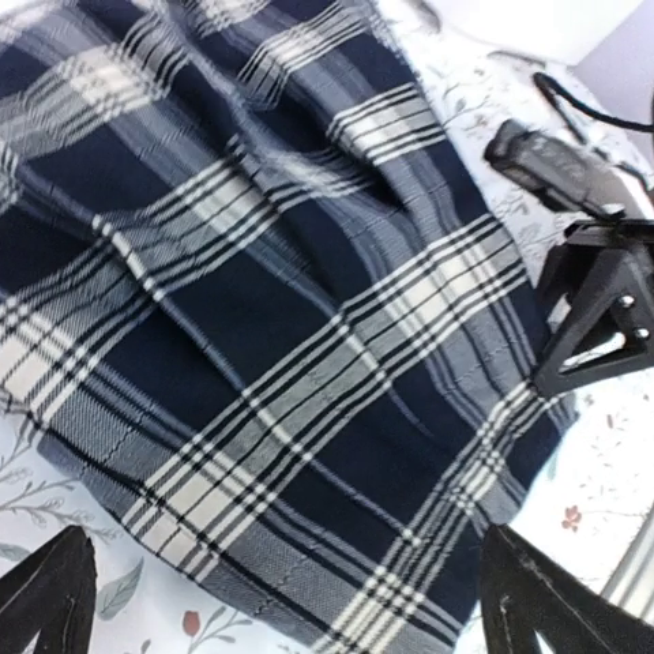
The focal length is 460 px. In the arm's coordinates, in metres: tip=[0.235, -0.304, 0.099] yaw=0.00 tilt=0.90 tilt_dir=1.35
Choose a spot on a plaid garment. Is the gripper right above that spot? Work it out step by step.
Plaid garment: pixel (196, 224)
Going straight down, the gripper lands at: (223, 536)
Error right in the image ~ -0.023 m
Error up in the image ~ 0.119 m
Image right, in the arm's axes = (cos(yaw), sin(yaw)) = (cos(0.00), sin(0.00)) = (1.000, 0.000)
Image up, in the arm's axes = (-sin(yaw), cos(yaw)) = (0.000, 1.000)
Move = error right * image right + error up * image up = -0.023 * (1.000, 0.000) + 0.119 * (0.000, 1.000) = (-0.023, 0.119) m
Goal = tip + move = (0.235, -0.304) + (-0.023, 0.119) = (0.212, -0.185) m
Distance to move = sqrt((-0.023)**2 + 0.119**2) = 0.121 m
Lined up (within 0.02 m)? 0.121 >= 0.02, so no
